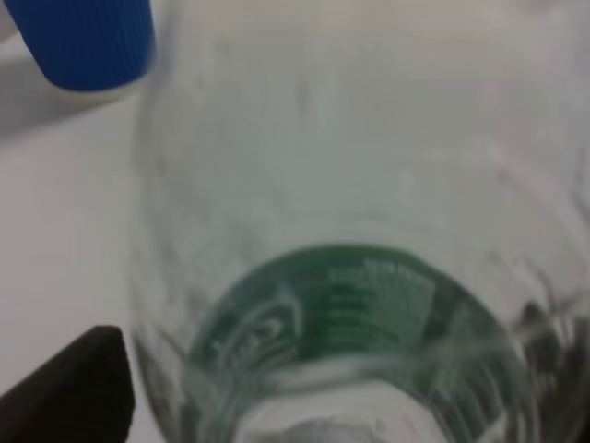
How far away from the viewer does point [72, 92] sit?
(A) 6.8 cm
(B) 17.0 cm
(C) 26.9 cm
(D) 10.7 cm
(C) 26.9 cm
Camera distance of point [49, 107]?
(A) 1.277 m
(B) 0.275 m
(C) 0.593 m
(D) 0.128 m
(B) 0.275 m
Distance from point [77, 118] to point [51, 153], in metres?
0.024 m
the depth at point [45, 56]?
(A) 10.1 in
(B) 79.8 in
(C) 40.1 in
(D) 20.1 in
(A) 10.1 in
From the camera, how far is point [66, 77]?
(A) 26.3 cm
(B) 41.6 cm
(A) 26.3 cm
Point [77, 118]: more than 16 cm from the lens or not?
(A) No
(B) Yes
(B) Yes
